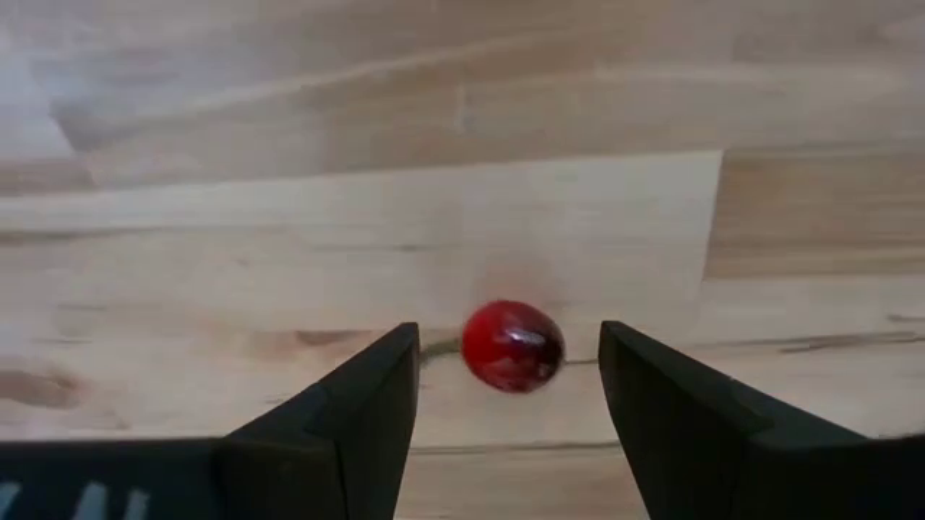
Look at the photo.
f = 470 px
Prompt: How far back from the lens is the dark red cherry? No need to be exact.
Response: approximately 105 mm

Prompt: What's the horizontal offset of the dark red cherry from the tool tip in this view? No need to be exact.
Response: left 1 mm

